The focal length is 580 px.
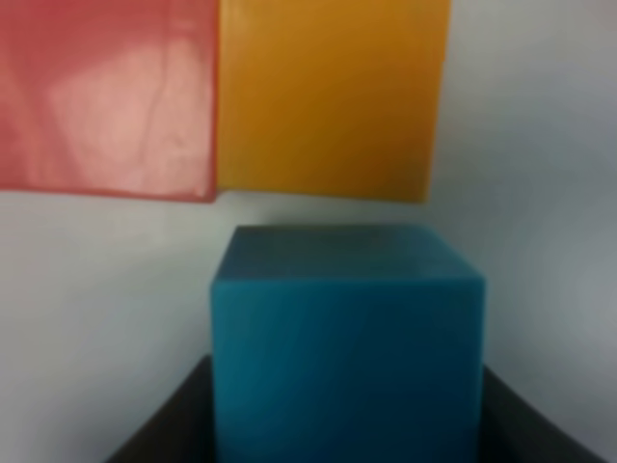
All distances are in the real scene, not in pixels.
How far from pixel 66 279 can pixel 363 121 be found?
8.2 centimetres

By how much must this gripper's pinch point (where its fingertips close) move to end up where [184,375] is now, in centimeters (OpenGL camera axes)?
(-3.5, -0.4, -2.5)

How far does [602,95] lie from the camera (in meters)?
0.144

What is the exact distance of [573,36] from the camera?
14.2 cm

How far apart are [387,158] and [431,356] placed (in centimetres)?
3.7

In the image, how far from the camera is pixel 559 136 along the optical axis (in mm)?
144

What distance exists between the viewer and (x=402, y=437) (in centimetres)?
9.3

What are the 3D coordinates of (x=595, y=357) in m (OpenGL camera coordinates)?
(0.073, -0.031, -0.149)

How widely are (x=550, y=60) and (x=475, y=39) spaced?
0.019 metres

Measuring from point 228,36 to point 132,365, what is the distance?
0.273 feet

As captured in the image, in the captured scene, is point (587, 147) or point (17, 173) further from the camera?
point (587, 147)

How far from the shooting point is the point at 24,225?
0.450ft

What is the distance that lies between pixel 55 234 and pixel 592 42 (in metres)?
0.137

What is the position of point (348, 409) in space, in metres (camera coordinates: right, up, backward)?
(0.007, -0.027, -0.091)

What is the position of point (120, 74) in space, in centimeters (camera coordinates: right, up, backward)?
(-3.2, 2.7, -10.0)

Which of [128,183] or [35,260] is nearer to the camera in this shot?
[128,183]

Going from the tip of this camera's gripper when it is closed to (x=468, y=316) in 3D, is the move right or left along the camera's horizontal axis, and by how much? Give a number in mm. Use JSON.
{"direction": "right", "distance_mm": 20}

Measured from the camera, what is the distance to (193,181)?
0.104 meters

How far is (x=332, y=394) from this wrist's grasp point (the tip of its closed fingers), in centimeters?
3.0

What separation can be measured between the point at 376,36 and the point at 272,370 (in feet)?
0.197

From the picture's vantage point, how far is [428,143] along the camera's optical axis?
0.106 meters

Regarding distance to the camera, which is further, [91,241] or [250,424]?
[91,241]

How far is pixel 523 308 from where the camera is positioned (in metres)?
0.148

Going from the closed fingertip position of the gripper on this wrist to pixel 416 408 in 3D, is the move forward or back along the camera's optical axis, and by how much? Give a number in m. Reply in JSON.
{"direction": "back", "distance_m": 0.028}

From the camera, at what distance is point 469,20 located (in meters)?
0.140
